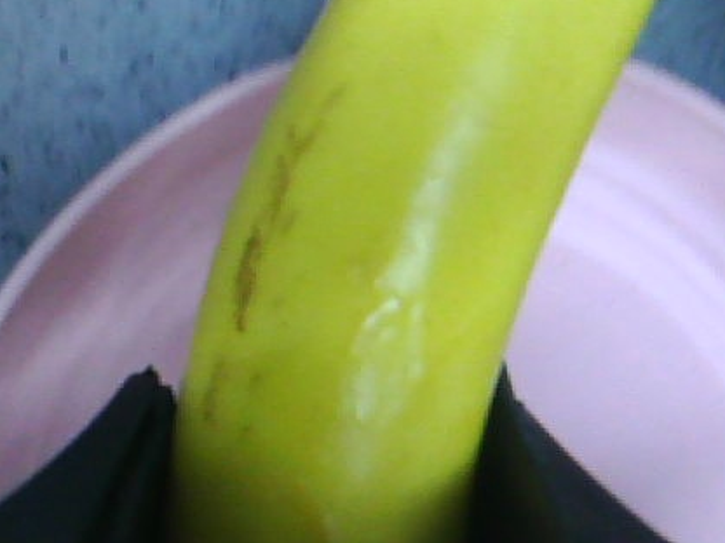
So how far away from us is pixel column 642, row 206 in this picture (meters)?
It's roughly 0.174 m from the lens.

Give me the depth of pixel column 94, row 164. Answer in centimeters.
16.3 cm or so.

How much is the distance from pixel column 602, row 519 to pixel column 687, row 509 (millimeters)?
~96 mm

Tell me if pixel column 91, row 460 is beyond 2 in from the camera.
Yes.

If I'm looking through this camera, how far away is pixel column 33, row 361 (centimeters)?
About 14.0 cm.

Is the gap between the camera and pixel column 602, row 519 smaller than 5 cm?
No.

